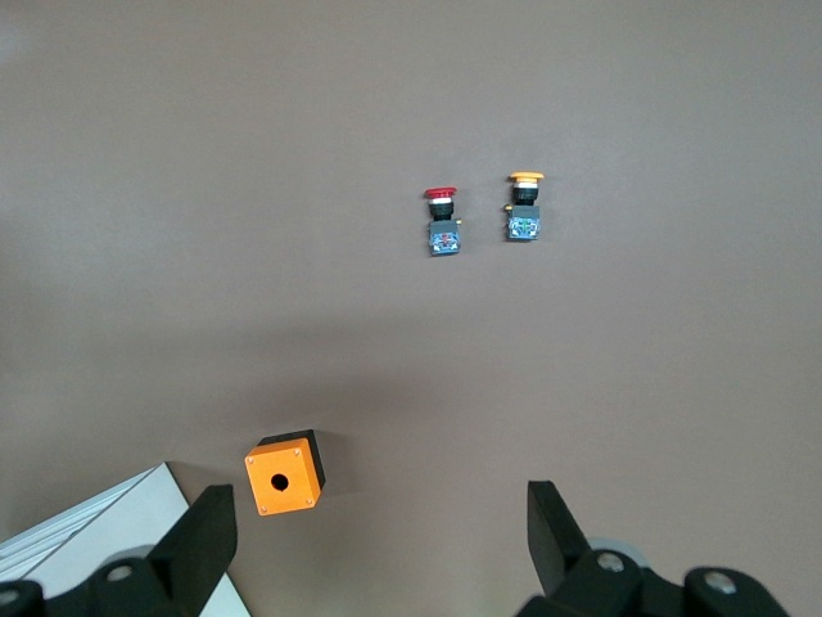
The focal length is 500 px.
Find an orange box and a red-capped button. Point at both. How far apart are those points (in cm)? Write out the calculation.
Orange box: pixel (284, 465), depth ~ 59.4 cm
Red-capped button: pixel (441, 192), depth ~ 57.6 cm
Difference in the image plane ~ 37.3 cm
Depth difference = 59.4 - 57.6 = 1.8 cm
Straight-line distance = sqrt(difference in the image plane**2 + depth difference**2) = sqrt(37.3**2 + 1.8**2) = 37.3 cm
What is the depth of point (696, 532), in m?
0.64
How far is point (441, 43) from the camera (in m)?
0.58
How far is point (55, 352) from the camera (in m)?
0.66
